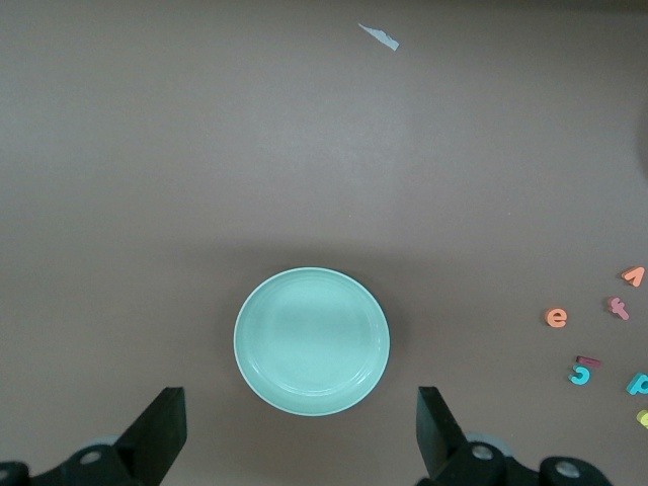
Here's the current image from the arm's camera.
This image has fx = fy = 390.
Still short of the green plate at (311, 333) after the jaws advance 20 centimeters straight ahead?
Yes

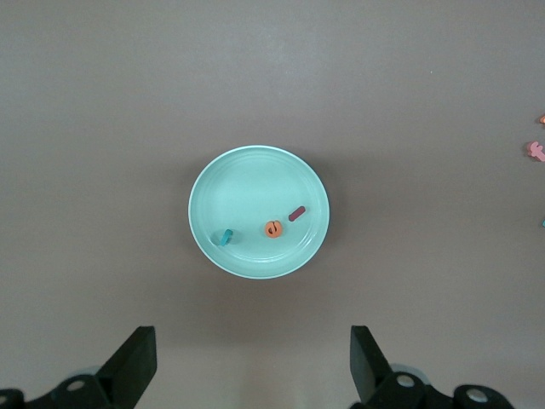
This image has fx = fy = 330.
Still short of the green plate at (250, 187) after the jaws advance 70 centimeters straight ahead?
No

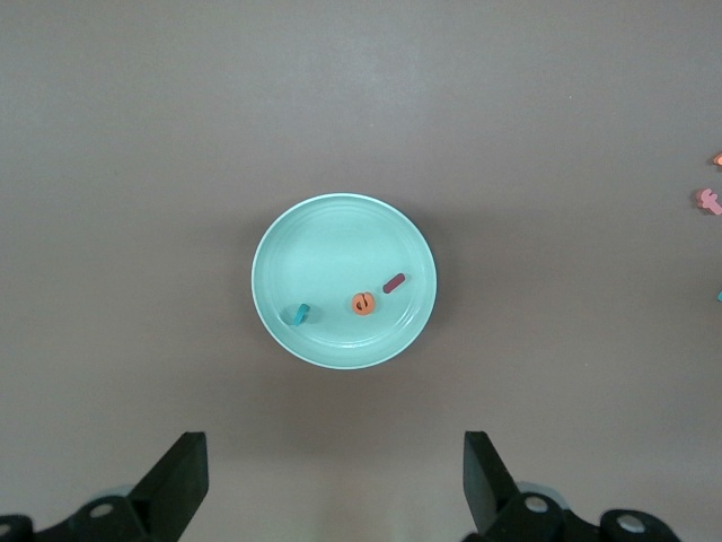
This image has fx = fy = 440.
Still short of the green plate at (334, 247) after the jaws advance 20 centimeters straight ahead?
Yes

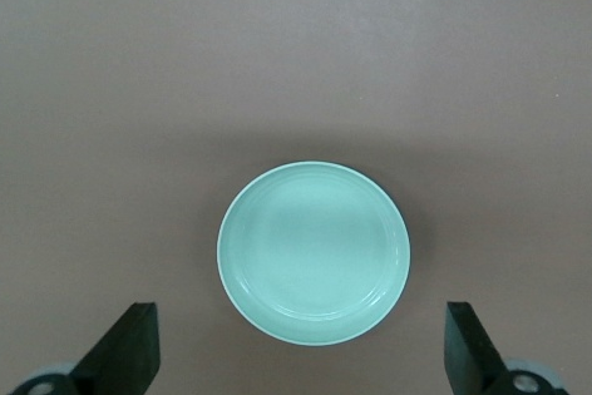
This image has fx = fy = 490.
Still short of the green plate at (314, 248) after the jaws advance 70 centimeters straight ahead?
No

